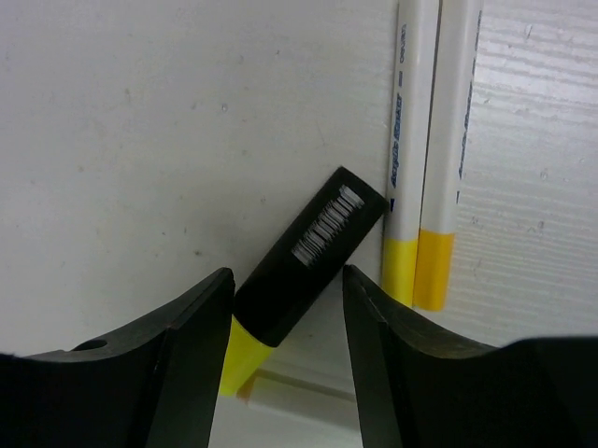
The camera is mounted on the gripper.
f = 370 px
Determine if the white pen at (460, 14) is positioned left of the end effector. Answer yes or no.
no

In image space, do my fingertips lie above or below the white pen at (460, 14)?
below

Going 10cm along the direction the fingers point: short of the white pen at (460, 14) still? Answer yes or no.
no

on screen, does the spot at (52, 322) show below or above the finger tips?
below

